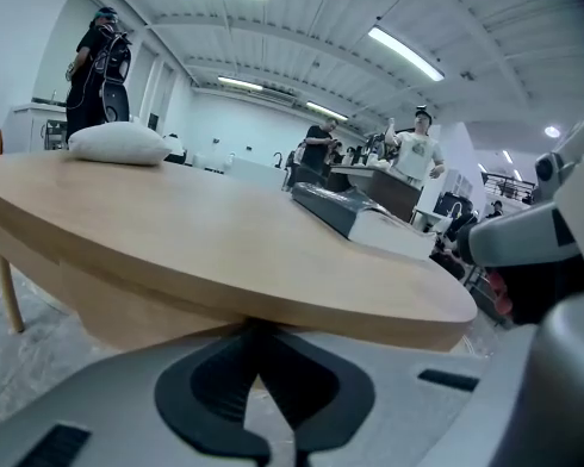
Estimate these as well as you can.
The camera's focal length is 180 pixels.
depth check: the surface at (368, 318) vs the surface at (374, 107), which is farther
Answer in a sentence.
The surface at (374, 107) lies farther out.
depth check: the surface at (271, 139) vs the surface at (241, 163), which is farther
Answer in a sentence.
The surface at (271, 139) lies farther out.
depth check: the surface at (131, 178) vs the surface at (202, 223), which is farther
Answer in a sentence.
The surface at (131, 178) lies farther out.
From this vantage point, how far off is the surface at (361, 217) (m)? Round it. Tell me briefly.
About 0.21 metres.
